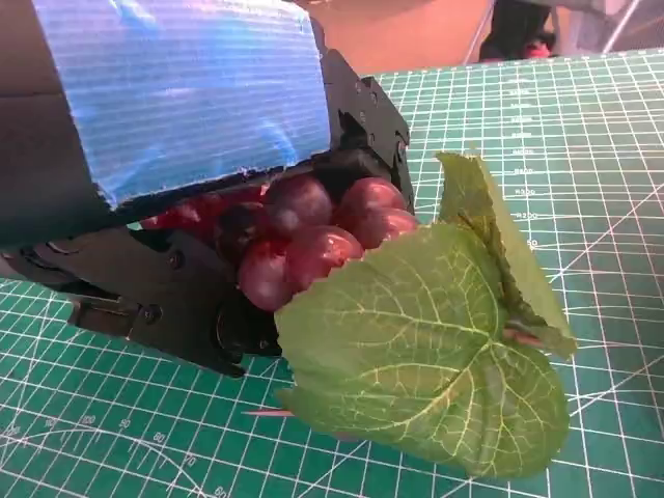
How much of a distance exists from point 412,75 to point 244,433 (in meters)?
0.282

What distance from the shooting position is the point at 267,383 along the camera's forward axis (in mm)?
156

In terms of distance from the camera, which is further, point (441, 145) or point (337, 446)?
point (441, 145)

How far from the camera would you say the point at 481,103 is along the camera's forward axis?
26.7 centimetres

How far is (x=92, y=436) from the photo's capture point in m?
0.155

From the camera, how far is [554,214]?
0.610ft

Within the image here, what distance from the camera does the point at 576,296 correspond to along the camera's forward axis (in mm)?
154

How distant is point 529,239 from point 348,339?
13.5 centimetres

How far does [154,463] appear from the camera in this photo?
143 millimetres

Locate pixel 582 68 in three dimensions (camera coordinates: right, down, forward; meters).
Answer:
(0.169, -0.123, 0.270)

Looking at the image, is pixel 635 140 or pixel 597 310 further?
pixel 635 140

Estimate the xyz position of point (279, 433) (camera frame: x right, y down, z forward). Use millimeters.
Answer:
(-18, 63, 141)

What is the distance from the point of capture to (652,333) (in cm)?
13.9

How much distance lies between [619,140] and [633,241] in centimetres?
7.6

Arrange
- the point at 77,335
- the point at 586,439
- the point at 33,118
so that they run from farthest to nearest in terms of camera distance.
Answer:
the point at 77,335 > the point at 586,439 > the point at 33,118

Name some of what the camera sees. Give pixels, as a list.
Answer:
- broad veined leaf [425,358]
- grapes [312,233]

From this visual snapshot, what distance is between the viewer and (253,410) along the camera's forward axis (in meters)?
0.149

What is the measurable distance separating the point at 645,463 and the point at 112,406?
0.183m
